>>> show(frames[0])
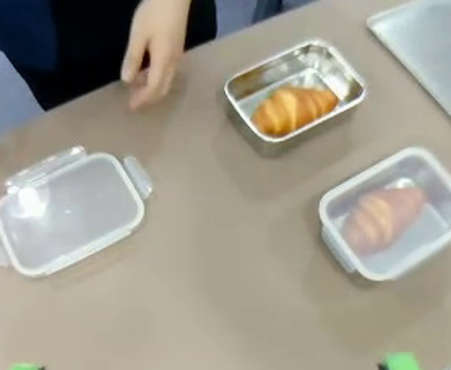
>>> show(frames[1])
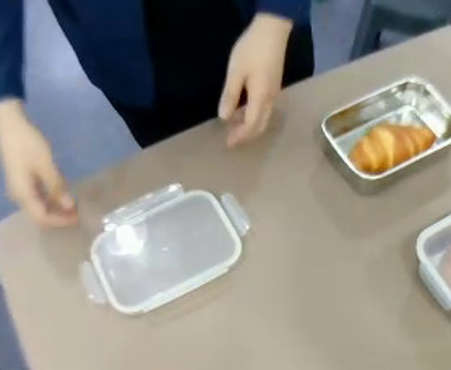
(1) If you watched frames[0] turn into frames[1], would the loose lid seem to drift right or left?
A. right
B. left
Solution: A
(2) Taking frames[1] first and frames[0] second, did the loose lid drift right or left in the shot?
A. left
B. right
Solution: A
